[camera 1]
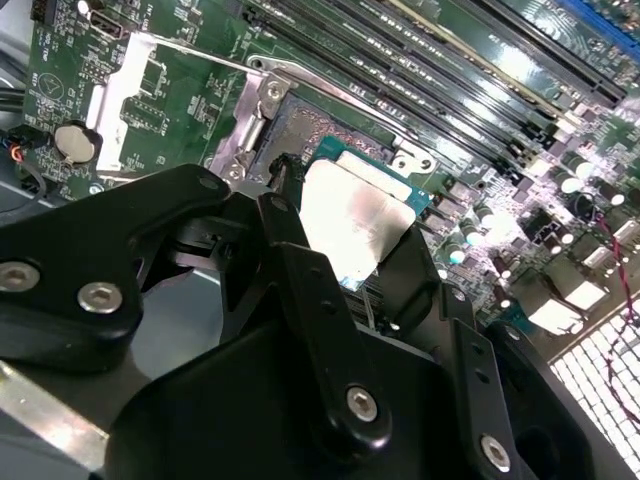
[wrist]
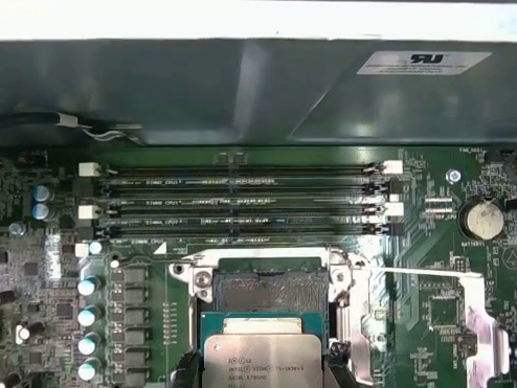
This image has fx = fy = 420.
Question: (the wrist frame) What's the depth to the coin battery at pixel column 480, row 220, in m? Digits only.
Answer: 0.215

